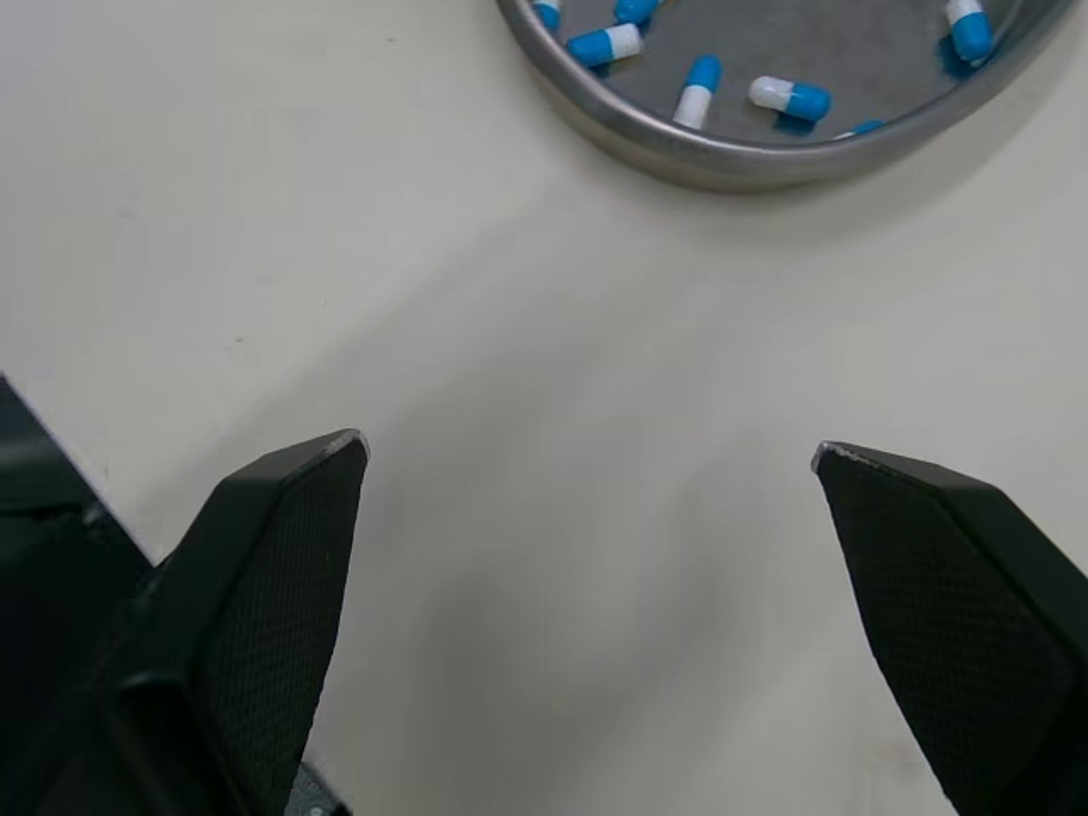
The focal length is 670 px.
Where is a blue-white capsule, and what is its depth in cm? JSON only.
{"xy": [803, 101], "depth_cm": 16.3}
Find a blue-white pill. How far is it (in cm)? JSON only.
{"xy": [704, 75], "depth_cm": 16.6}
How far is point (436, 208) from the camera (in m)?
0.16
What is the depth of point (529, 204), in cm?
16.3
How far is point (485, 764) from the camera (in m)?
0.13
